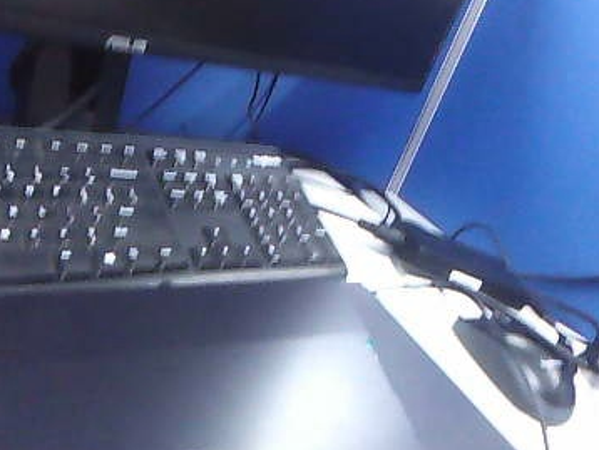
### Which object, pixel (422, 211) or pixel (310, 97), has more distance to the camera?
pixel (422, 211)

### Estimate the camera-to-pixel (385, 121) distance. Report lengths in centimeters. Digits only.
94

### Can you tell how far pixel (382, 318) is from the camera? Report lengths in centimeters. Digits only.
54

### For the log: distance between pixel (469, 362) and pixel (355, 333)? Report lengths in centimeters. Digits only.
11

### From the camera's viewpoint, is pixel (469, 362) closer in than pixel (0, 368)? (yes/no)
No

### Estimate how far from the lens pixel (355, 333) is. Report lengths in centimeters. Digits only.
51

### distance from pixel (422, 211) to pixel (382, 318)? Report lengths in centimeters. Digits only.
47

